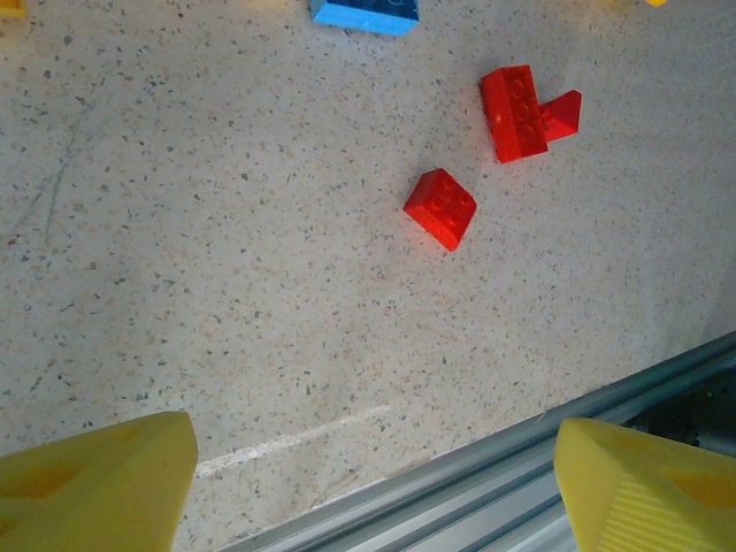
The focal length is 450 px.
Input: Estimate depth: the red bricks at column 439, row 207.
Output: about 28.0 centimetres
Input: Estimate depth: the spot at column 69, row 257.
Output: about 20.1 centimetres
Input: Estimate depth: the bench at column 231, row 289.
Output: about 23.7 centimetres
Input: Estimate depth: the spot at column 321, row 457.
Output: about 26.1 centimetres
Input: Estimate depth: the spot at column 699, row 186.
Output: about 49.1 centimetres
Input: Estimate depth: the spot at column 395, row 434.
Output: about 28.6 centimetres
